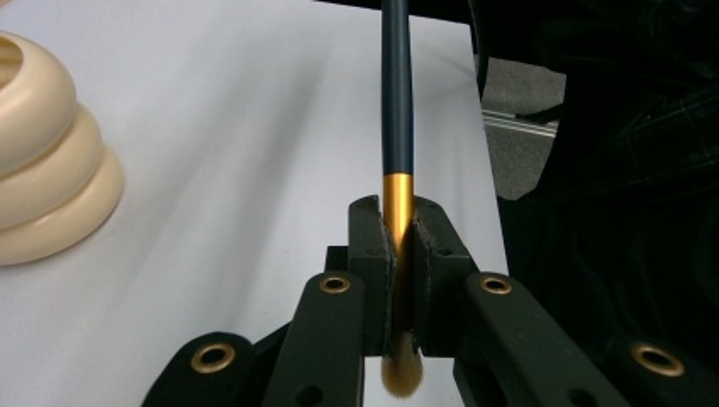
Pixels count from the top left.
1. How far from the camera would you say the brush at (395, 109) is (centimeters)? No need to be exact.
I'd say 10 cm.
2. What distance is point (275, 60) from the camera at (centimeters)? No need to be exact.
Its depth is about 38 cm.
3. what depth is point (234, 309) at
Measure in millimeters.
Depth: 219 mm.
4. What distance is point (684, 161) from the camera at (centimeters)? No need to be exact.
That's 30 cm.
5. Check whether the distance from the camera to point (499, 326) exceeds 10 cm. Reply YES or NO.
NO
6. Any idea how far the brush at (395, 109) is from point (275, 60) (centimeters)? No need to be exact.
Approximately 31 cm.
